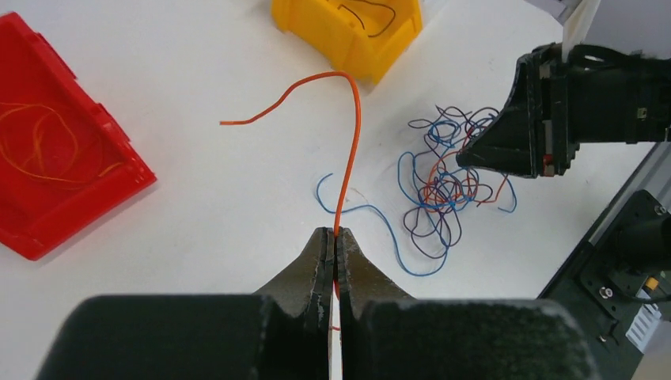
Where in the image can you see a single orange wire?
[354,142]

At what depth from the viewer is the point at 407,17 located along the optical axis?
442 mm

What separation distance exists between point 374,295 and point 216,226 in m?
0.315

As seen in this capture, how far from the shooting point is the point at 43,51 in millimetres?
295

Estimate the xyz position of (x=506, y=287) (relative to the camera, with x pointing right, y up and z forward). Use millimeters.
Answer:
(201, -113, 401)

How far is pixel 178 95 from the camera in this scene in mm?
395

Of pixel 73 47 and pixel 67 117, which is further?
pixel 73 47

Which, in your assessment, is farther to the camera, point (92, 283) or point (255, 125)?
point (255, 125)

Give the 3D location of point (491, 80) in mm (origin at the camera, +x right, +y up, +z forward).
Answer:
(227, 165, 497)

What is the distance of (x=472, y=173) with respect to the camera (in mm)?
440

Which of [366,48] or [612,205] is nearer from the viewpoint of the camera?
[366,48]

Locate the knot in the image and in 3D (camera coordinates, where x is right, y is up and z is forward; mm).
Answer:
[441,186], at (130, 8, 425)

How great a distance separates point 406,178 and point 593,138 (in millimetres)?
200

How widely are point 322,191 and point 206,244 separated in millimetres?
136

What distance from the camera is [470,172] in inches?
17.29

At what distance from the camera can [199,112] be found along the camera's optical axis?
0.394 metres

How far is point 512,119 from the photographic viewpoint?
0.290m

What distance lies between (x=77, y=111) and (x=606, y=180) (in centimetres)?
67.4

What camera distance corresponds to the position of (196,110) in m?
0.394
